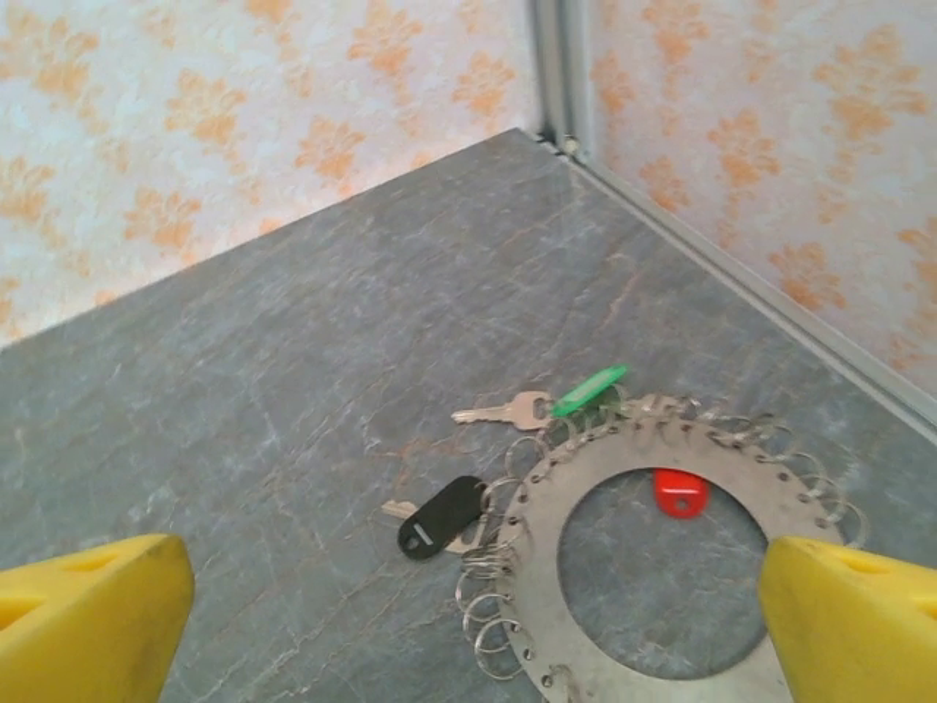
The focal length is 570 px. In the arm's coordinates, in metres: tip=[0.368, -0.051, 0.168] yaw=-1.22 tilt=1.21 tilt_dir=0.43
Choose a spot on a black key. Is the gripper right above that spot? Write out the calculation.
Black key: pixel (441, 517)
Spot straight below the gripper: below the image
Error right in the image: about -0.048 m
Error up in the image: about 0.086 m
Image right, in the arm's axes = (cos(yaw), sin(yaw)) = (cos(-1.22), sin(-1.22)) = (0.344, -0.939)
Image up, in the arm's axes = (-sin(yaw), cos(yaw)) = (0.939, 0.344)
Move = error right * image right + error up * image up = -0.048 * (0.344, -0.939) + 0.086 * (0.939, 0.344) = (0.064, 0.075) m
Target = tip + move = (0.368, -0.051) + (0.064, 0.075) = (0.432, 0.024) m
Distance to move = sqrt(0.064^2 + 0.075^2) = 0.099 m
Lined up (within 0.02 m)? 0.099 >= 0.02, so no
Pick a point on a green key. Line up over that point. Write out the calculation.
Green key: pixel (589, 390)
Spot straight below the gripper: below the image
Error right in the image: about 0.028 m
Error up in the image: about 0.144 m
Image right, in the arm's axes = (cos(yaw), sin(yaw)) = (cos(-1.22), sin(-1.22)) = (0.344, -0.939)
Image up, in the arm's axes = (-sin(yaw), cos(yaw)) = (0.939, 0.344)
Move = error right * image right + error up * image up = 0.028 * (0.344, -0.939) + 0.144 * (0.939, 0.344) = (0.145, 0.023) m
Target = tip + move = (0.368, -0.051) + (0.145, 0.023) = (0.513, -0.028) m
Distance to move = sqrt(0.145^2 + 0.023^2) = 0.147 m
Lined up before moving (within 0.02 m)? 0.147 >= 0.02, so no
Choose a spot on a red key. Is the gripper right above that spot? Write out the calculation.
Red key: pixel (675, 492)
Spot straight below the gripper: below the image
Error right in the image: about 0.058 m
Error up in the image: about 0.088 m
Image right, in the arm's axes = (cos(yaw), sin(yaw)) = (cos(-1.22), sin(-1.22)) = (0.344, -0.939)
Image up, in the arm's axes = (-sin(yaw), cos(yaw)) = (0.939, 0.344)
Move = error right * image right + error up * image up = 0.058 * (0.344, -0.939) + 0.088 * (0.939, 0.344) = (0.103, -0.024) m
Target = tip + move = (0.368, -0.051) + (0.103, -0.024) = (0.471, -0.075) m
Distance to move = sqrt(0.103^2 + (-0.024)^2) = 0.106 m
Lined up (within 0.02 m)? 0.106 >= 0.02, so no
